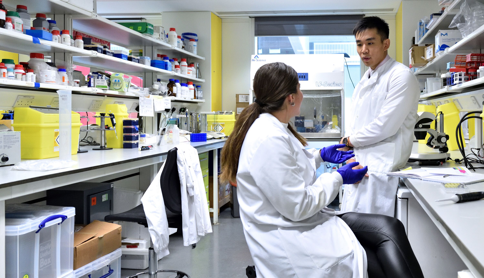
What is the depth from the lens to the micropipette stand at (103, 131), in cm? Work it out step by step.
Opposite edges: (103, 112), (101, 150)
Physical size across the line of sight ≈ 29.7 cm
Apparent size = √((103 − 101)² + (150 − 112)²) = 38 px
Focal length ≈ 360 px
Depth = focal length × physical size ÷ apparent size = 360 × 29.7 ÷ 38 = 281.4 cm
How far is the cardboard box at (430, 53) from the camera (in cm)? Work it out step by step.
Opposite edges: (429, 45), (430, 60)
Physical size across the line of sight ≈ 15.3 cm
Apparent size = √((430 − 429)² + (60 − 45)²) = 15 px
Depth = focal length × physical size ÷ apparent size = 360 × 15.3 ÷ 15 = 367.2 cm
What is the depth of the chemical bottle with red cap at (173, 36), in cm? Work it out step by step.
Opposite edges: (173, 27), (173, 46)
Physical size across the line of sight ≈ 22.1 cm
Apparent size = 46 − 27 = 19 px
Depth = focal length × physical size ÷ apparent size = 360 × 22.1 ÷ 19 = 418.7 cm
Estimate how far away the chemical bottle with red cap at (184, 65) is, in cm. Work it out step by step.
Opposite edges: (183, 58), (183, 74)
Physical size across the line of sight ≈ 20.8 cm
Apparent size = 74 − 58 = 16 px
Depth = focal length × physical size ÷ apparent size = 360 × 20.8 ÷ 16 = 468.0 cm
